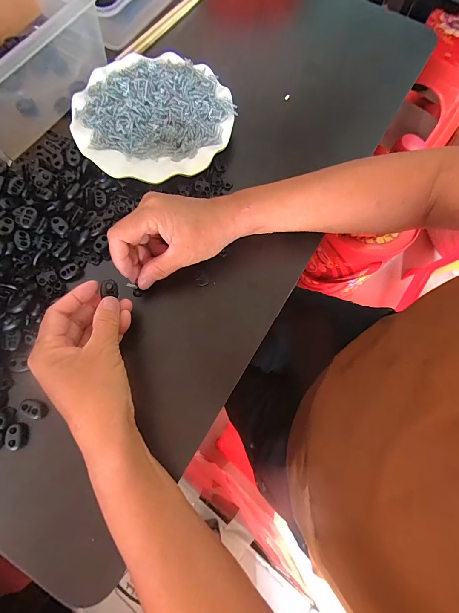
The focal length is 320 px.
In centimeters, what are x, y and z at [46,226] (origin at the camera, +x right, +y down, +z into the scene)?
(-18.9, -8.2, 33.0)

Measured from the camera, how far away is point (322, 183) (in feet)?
1.028

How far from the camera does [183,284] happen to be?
1.113 feet

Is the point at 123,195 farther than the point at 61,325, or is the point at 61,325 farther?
the point at 123,195

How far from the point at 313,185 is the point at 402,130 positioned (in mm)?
1372

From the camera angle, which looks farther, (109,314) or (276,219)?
(276,219)

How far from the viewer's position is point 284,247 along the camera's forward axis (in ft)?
1.126

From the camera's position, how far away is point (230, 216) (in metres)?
0.299

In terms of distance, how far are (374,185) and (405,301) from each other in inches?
34.14

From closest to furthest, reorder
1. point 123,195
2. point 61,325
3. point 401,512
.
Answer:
point 401,512 < point 61,325 < point 123,195

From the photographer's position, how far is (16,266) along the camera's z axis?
315 mm

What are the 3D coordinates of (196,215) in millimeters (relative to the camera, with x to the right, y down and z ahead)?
(-30, -81, 286)

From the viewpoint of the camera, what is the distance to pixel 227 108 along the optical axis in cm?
37.9

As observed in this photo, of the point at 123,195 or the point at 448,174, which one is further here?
the point at 123,195

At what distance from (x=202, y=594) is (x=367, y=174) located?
367mm

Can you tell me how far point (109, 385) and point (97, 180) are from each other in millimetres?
238

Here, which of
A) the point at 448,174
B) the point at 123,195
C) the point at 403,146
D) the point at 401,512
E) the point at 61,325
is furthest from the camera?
the point at 403,146

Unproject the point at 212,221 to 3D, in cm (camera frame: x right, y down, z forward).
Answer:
(-1.5, -7.8, 29.3)

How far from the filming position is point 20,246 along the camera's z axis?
0.316 metres

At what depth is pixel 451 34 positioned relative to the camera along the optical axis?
3.081ft

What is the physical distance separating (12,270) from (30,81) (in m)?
0.278

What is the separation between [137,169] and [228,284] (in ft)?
0.560

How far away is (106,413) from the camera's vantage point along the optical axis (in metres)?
0.231
